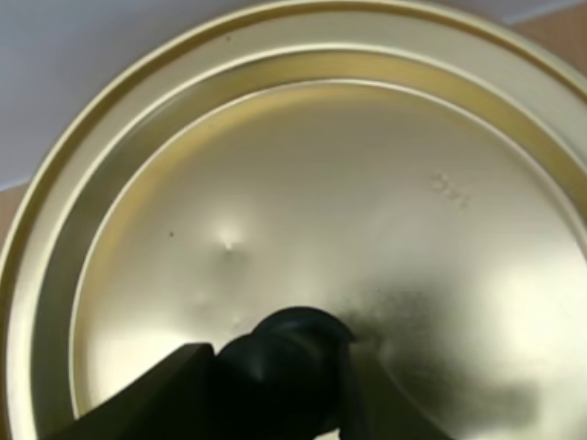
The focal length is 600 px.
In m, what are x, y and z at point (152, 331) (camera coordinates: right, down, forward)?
(-0.040, 0.032, 0.174)

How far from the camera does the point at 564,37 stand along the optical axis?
19.9 cm

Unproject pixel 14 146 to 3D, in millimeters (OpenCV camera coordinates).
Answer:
(-107, -29, 238)

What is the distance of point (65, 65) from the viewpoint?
0.609 feet

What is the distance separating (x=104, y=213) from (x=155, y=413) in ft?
0.316

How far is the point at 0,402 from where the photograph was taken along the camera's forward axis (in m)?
0.179

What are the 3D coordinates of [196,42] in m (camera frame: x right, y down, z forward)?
(-0.026, -0.048, 0.163)

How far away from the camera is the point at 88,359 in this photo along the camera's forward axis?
0.179 meters

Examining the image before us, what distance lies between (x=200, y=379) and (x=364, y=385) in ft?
0.118

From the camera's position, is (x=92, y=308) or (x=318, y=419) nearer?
(x=318, y=419)

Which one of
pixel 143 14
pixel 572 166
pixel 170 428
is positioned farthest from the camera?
pixel 143 14

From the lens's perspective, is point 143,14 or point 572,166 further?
point 143,14

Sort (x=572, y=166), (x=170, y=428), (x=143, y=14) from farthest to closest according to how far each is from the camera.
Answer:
(x=143, y=14) > (x=572, y=166) > (x=170, y=428)

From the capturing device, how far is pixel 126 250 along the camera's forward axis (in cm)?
17.8

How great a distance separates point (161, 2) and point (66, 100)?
64 mm

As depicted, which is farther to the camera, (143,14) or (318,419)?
(143,14)

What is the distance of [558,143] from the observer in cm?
13.1

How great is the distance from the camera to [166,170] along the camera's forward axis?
173 millimetres

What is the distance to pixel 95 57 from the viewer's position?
7.28 inches

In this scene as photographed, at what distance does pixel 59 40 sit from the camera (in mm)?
172

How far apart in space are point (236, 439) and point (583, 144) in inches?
3.85

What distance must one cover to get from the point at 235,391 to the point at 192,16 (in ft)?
0.354
